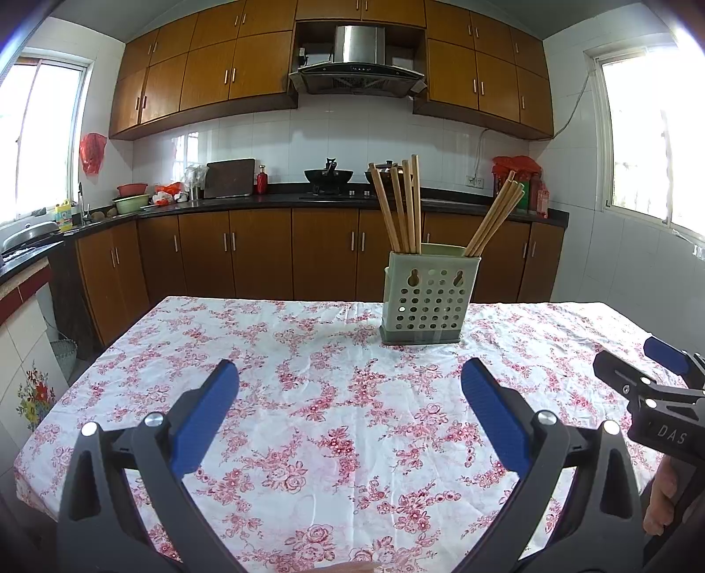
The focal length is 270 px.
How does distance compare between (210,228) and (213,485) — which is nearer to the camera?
(213,485)

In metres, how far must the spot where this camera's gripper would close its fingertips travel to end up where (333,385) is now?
0.184

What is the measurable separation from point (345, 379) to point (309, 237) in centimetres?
120.7

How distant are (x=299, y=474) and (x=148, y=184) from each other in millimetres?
2524

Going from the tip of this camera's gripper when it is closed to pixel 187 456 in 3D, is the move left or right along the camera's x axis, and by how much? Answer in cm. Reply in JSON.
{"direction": "left", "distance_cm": 5.1}

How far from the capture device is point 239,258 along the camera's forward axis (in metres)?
1.454

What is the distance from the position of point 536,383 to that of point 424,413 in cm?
17.5

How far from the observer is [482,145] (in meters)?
1.749

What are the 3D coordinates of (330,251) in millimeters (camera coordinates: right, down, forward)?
(-113, -197, 1468)

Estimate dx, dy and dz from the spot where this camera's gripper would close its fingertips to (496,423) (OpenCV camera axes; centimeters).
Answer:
(5.2, 1.4, -5.3)

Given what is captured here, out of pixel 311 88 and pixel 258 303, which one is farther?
pixel 311 88

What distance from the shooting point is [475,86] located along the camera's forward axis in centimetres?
128.0

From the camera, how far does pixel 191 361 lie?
1.009 ft

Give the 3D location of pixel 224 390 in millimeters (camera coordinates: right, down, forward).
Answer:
(-52, 42, 96)

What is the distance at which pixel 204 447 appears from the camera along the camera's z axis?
7.2cm

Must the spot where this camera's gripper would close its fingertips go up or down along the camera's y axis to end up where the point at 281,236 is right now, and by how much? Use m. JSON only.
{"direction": "up", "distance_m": 0.310}

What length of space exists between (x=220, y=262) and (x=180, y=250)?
0.296m

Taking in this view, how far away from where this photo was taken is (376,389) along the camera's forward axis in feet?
0.960

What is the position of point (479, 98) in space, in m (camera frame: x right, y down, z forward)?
(0.849, -1.245, 1.316)

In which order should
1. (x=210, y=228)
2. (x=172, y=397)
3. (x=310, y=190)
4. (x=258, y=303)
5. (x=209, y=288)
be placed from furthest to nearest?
(x=310, y=190) > (x=209, y=288) > (x=210, y=228) > (x=258, y=303) > (x=172, y=397)

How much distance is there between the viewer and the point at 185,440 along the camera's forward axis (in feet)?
0.203

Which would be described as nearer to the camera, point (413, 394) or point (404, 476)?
point (404, 476)

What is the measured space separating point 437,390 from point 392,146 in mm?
1871

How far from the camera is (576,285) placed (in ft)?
4.474

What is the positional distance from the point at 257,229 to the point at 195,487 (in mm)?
1395

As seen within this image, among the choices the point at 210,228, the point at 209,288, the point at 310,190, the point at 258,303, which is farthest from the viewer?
the point at 310,190

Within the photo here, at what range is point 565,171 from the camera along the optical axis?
4.449 ft
